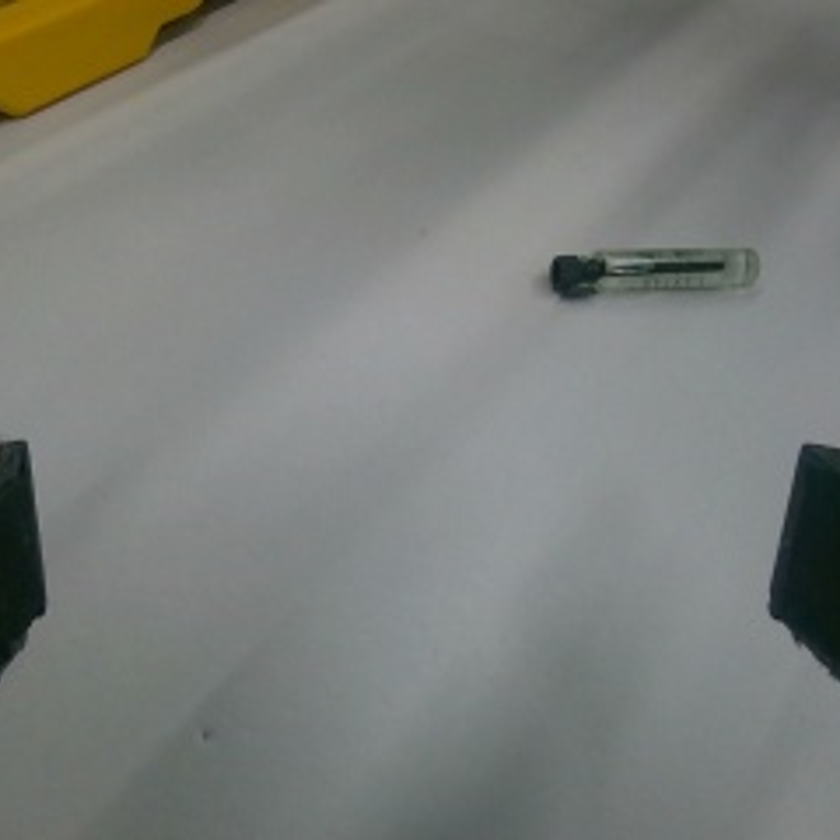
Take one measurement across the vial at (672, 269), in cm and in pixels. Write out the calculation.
Real size ≈ 5.3 cm
Opposite edges: (550, 278), (756, 264)
Size in the image = √((756 − 550)² + (278 − 264)²) = 206 px
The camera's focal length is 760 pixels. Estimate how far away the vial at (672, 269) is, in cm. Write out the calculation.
Depth = focal length × real size / size in the image = 760 × 5.3 / 206 = 19.6 cm
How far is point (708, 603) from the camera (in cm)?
14.4
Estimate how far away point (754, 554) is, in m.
0.151
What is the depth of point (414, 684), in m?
0.132
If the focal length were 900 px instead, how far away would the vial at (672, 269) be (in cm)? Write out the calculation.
Depth = focal length × real size / size in the image = 900 × 5.3 / 206 = 23.2 cm
